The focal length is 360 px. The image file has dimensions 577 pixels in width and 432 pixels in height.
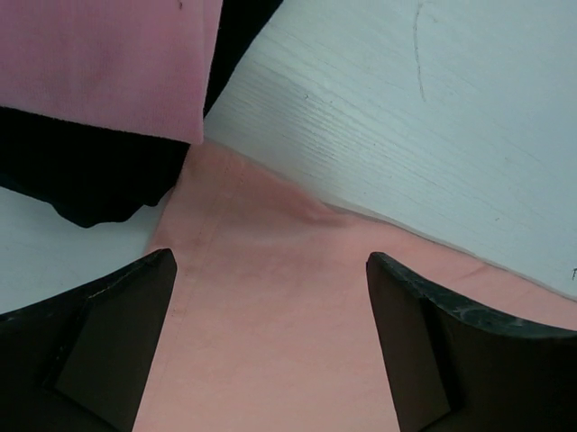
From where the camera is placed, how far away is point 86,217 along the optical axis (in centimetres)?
12.7

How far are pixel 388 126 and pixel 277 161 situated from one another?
55 mm

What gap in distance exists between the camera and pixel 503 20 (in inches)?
6.14

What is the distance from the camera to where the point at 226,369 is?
0.675 ft

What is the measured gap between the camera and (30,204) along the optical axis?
0.15 metres

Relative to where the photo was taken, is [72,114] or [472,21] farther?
[472,21]

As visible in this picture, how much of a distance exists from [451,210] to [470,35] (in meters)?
0.09

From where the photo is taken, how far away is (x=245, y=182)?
0.16 metres

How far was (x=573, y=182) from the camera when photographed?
0.20 m

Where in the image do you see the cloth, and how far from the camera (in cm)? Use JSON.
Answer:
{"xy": [270, 343], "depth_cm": 20.4}

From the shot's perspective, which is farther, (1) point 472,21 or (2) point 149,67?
(1) point 472,21

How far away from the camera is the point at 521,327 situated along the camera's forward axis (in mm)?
70

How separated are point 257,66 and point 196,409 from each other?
0.20 m

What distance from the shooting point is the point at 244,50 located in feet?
0.45

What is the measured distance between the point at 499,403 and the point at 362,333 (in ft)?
0.51

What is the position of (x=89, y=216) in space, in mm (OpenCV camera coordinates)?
(-69, -1, 127)

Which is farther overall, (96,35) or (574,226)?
(574,226)

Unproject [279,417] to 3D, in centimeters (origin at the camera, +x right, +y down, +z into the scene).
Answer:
(-0.1, 13.1, 23.2)
